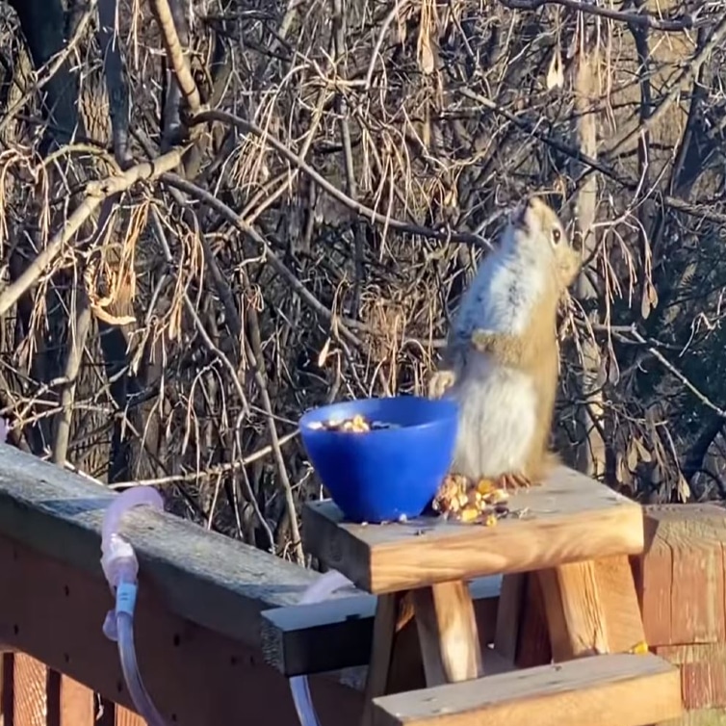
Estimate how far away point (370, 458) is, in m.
2.527
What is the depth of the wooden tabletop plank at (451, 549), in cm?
248.7
